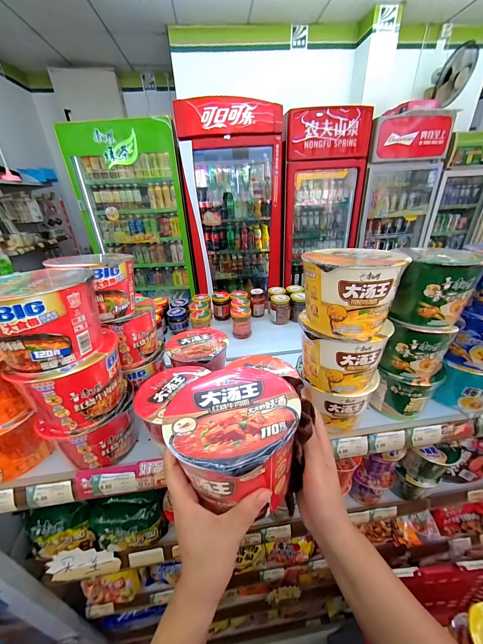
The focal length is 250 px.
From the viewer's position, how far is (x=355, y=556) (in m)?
0.25

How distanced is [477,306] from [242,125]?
79.51 inches

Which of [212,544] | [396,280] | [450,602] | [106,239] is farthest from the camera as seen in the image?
[106,239]

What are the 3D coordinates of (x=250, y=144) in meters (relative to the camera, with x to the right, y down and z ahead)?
(0.070, -1.403, 1.936)

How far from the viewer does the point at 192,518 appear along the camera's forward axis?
0.777 feet

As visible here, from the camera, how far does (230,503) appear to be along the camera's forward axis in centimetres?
23.7

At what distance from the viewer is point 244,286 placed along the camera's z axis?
2705 mm

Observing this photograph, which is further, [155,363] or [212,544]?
[155,363]

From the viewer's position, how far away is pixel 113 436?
0.41m

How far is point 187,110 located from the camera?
1.82m

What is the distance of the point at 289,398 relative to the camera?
26.9 centimetres

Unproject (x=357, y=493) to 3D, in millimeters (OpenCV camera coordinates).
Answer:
(289, 427, 611)

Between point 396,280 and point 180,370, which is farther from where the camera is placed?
point 180,370

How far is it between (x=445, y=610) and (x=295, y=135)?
8.364 feet

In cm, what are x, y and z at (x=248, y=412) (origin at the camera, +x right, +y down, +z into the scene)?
(0.7, 9.6, 26.1)

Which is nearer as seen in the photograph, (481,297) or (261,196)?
(481,297)

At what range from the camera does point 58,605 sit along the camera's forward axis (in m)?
0.61

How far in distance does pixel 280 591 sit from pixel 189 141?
8.098ft

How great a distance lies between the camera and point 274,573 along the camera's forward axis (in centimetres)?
68.3

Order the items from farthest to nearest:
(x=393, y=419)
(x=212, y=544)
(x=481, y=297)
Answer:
(x=393, y=419) → (x=481, y=297) → (x=212, y=544)

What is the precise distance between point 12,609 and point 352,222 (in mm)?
2825

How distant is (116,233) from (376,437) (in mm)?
2604

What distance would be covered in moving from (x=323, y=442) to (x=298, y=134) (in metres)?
2.25
